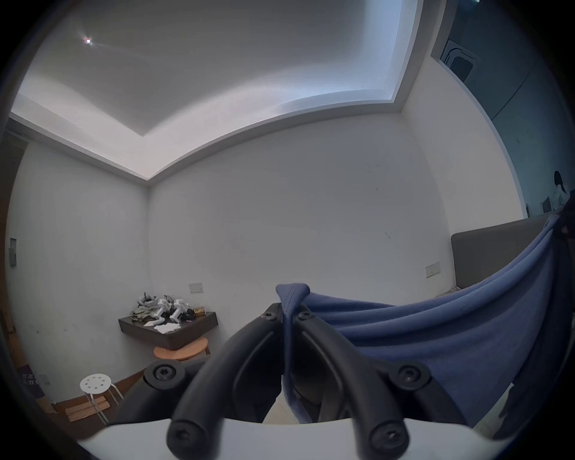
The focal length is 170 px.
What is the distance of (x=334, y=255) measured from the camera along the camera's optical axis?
1.288 m

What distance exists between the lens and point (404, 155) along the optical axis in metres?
1.261

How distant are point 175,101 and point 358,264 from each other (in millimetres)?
2355

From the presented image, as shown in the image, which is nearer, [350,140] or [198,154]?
[350,140]

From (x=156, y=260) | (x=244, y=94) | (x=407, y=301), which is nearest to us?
(x=407, y=301)

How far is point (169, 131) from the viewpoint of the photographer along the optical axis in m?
1.490

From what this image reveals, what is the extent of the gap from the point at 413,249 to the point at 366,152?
942 millimetres

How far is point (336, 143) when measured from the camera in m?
1.395

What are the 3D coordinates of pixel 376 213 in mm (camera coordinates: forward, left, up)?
(1263, -721, 140)

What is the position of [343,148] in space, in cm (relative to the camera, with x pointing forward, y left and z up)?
(137.8, -50.7, 74.1)

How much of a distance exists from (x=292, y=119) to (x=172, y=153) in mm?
1537

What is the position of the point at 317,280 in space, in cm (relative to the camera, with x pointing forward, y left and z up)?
(128.8, -23.3, -39.0)

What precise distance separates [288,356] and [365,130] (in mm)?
1822

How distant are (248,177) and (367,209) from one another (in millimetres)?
1090

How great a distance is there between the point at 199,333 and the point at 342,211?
5.114ft

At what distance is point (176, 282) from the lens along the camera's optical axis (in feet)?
5.051

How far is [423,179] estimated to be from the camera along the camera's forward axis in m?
1.201

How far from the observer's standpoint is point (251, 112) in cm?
151.0

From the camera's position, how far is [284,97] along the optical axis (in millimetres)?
1462

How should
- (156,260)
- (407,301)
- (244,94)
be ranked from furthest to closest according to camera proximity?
(156,260) > (244,94) > (407,301)

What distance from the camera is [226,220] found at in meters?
1.499

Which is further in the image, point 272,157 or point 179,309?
point 272,157

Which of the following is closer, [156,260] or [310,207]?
[310,207]
